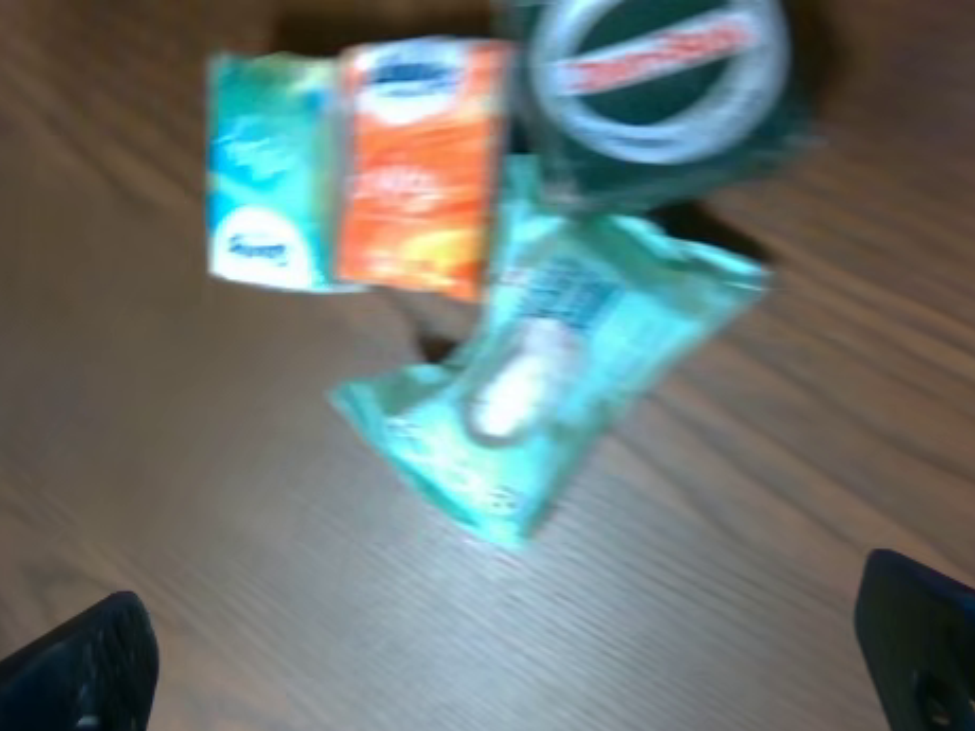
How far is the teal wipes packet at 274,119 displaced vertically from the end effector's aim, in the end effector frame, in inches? Up: 2.2 inches.
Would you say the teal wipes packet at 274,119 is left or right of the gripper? Left.
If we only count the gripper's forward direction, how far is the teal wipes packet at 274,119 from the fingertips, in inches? Approximately 6.2 inches.
